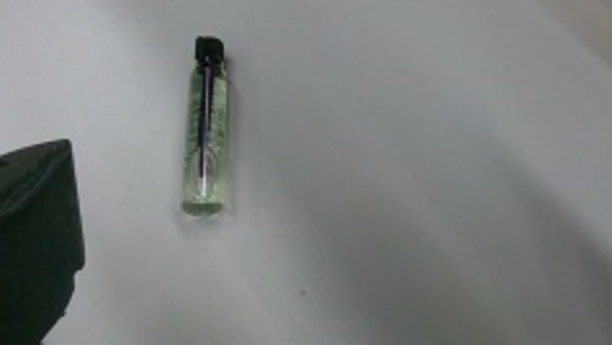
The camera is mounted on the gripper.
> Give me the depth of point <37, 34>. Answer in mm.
It's roughly 167 mm from the lens.
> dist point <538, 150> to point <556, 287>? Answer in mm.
Looks like 39 mm.
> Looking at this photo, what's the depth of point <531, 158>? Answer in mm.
Looks like 155 mm.
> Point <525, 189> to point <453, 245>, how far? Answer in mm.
About 27 mm apart.
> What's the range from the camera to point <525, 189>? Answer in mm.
Its depth is about 150 mm.
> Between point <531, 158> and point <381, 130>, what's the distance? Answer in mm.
Approximately 42 mm.
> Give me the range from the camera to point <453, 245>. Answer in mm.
It's roughly 140 mm from the lens.
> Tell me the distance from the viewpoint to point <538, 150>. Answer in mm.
About 156 mm from the camera.
